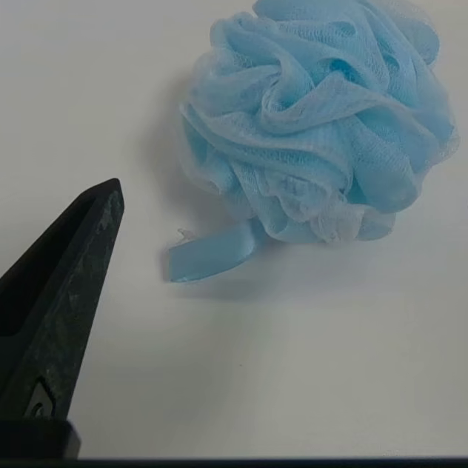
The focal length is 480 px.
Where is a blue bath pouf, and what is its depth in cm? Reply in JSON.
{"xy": [315, 112], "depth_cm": 18.3}
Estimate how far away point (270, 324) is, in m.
0.250
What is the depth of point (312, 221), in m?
0.203
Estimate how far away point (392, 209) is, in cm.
20.4
